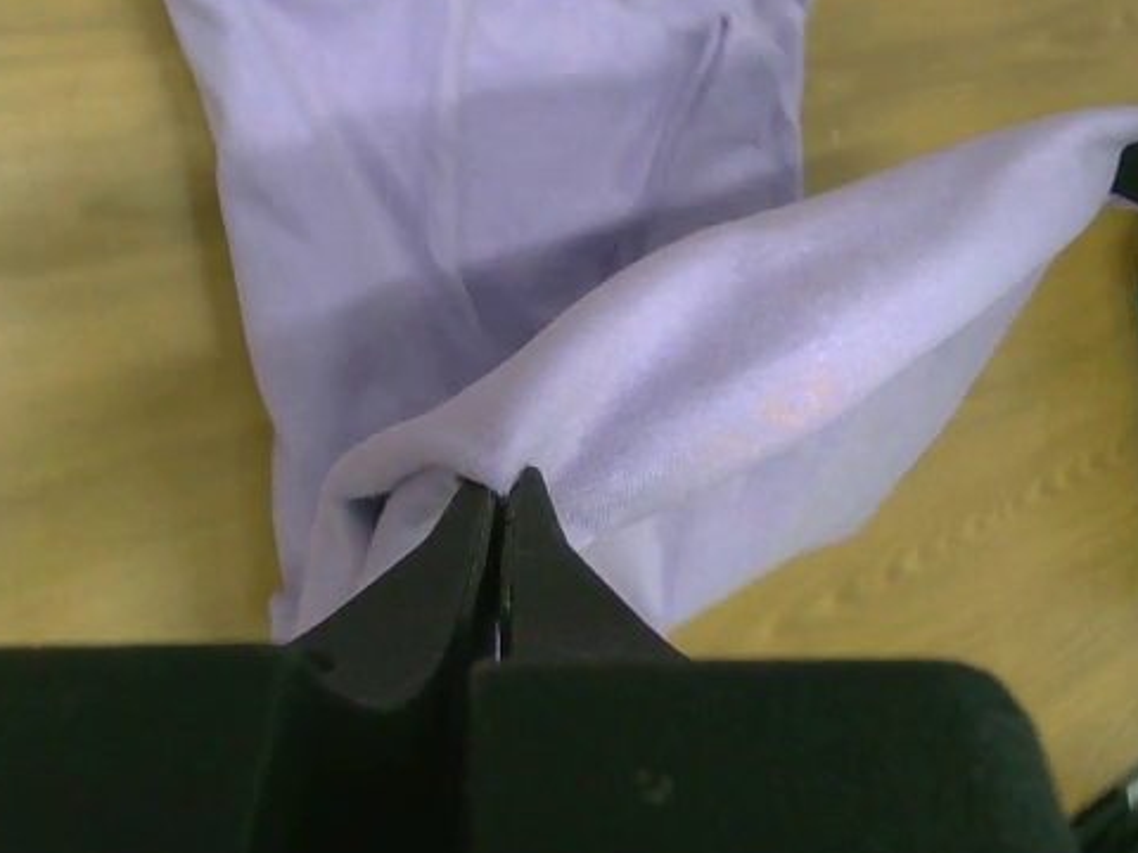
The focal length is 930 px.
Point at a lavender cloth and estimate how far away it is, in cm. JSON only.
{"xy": [508, 155], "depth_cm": 28.8}
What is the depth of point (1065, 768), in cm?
48.8
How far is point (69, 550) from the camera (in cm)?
24.8
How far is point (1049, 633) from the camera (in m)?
0.468
